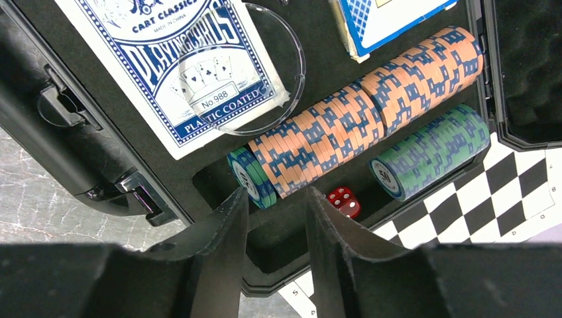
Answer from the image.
- the red die at pixel (344, 201) camera distance: 7.9 inches
- pixel (74, 216) distance from the checkered board at pixel (517, 185): 16.7 inches
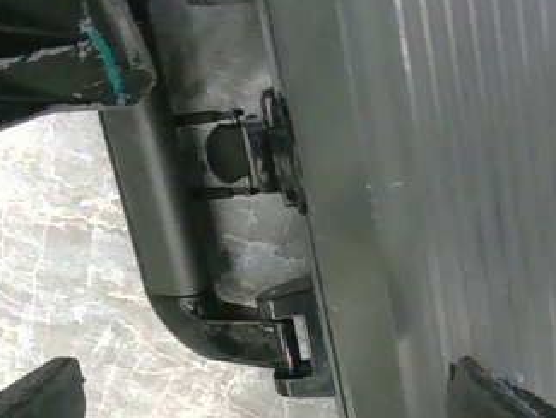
- pixel (224, 17) camera distance: 10.1 inches
- pixel (238, 79) distance from the black latch at pixel (235, 149): 1.5 inches
